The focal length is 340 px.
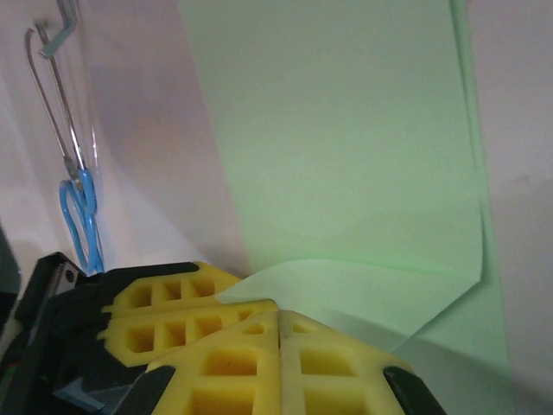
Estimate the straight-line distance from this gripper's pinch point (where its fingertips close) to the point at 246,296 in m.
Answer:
0.04

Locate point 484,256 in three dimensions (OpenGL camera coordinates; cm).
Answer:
(4.7, -1.1, -7.5)

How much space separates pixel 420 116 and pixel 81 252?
528 mm

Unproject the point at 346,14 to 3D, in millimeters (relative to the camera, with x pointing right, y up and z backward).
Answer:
(18, 48, -84)

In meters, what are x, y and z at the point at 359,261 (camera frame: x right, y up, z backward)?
(0.026, -0.016, -0.103)

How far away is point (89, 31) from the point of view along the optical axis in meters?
0.23

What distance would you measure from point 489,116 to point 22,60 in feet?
1.89

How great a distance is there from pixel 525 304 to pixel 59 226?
0.73 meters

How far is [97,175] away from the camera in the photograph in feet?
1.06

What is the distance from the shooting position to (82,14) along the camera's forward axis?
0.23 metres

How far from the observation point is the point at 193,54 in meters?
0.14

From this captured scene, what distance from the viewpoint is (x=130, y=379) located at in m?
0.11

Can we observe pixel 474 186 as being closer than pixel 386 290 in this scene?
Yes

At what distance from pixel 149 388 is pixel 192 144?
12.4cm

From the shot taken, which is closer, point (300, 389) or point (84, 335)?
point (300, 389)

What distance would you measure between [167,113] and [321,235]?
0.11 metres

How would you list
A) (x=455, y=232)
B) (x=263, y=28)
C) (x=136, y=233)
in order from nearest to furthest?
(x=455, y=232) < (x=263, y=28) < (x=136, y=233)

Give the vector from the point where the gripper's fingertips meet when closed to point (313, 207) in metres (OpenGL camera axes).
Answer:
(0.011, 0.034, -0.018)

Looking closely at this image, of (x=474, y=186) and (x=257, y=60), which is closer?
(x=474, y=186)

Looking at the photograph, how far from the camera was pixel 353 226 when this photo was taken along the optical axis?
0.10 metres

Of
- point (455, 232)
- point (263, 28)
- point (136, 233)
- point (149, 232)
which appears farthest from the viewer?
point (136, 233)

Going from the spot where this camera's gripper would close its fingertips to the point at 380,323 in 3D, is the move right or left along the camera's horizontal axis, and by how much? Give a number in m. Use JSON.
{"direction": "right", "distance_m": 0.030}

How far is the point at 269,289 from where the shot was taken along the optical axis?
132 mm

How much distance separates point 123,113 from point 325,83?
0.17 m

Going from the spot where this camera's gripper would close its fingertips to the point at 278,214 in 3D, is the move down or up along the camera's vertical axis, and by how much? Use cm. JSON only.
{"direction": "up", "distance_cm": 3.1}

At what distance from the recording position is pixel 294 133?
0.11m

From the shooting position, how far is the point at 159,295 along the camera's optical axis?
0.14 metres
